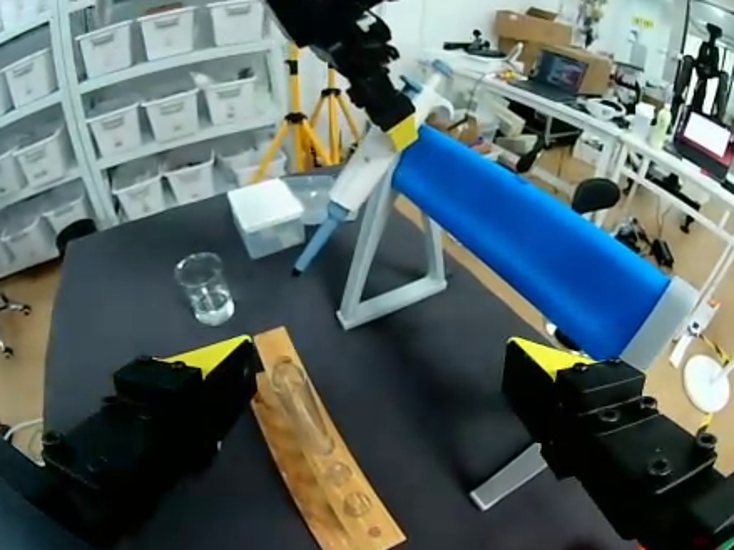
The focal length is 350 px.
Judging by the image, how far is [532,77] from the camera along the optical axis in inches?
67.02

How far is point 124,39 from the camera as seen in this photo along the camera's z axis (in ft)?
3.488

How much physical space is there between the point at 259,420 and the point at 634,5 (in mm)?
6244

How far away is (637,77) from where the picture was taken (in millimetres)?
2424

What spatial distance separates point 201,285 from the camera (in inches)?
15.89

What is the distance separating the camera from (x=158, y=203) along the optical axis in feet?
5.612

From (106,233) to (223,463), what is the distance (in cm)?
55.9

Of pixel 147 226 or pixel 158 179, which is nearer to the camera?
pixel 147 226

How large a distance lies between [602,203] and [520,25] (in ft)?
7.071

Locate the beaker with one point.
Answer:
(203, 290)

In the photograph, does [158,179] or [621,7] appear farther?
[621,7]

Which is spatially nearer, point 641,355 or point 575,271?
point 641,355

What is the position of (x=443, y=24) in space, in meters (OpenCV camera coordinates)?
(0.623, -2.020, 2.296)

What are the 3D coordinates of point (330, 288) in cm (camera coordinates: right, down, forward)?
(-5.4, 2.0, 52.0)

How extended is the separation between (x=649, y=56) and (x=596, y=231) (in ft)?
19.075

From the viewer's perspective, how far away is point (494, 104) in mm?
2692

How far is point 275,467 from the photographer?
0.327 m

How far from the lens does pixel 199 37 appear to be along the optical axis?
4.414ft

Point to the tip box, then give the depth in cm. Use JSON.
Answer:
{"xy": [270, 214], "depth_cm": 54.5}

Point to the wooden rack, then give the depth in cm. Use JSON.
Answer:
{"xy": [326, 460], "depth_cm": 26.0}
